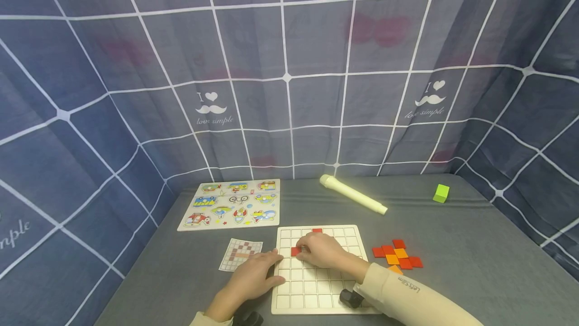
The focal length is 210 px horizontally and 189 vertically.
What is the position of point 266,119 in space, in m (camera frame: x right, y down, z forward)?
(-0.076, -0.142, 0.618)

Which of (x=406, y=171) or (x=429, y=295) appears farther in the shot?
(x=406, y=171)

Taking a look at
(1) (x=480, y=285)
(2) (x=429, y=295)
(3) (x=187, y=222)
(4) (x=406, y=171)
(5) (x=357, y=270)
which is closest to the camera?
(2) (x=429, y=295)

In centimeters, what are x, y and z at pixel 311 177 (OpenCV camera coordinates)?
(7.4, 6.2, 78.5)

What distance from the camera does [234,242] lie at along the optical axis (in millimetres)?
559

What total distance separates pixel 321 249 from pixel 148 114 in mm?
606

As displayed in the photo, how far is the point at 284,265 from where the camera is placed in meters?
0.500

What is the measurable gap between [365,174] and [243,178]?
453mm

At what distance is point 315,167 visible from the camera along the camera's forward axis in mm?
757

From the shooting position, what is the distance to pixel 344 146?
0.692 metres

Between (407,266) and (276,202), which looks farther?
(276,202)

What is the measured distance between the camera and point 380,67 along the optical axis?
21.06 inches

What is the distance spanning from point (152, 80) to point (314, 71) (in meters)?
0.411

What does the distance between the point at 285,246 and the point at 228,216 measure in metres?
0.211

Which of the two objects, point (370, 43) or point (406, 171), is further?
point (406, 171)

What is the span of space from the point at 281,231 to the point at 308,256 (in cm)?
13.4

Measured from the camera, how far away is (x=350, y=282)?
45.8cm

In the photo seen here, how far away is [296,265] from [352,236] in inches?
6.64

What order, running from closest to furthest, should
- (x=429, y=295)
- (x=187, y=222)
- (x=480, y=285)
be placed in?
(x=429, y=295), (x=480, y=285), (x=187, y=222)

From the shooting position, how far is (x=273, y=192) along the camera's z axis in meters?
0.720

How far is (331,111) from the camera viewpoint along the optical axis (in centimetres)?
61.1

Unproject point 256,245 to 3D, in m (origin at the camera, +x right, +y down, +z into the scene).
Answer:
(-0.094, 0.241, 0.551)

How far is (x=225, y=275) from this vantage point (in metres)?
0.489
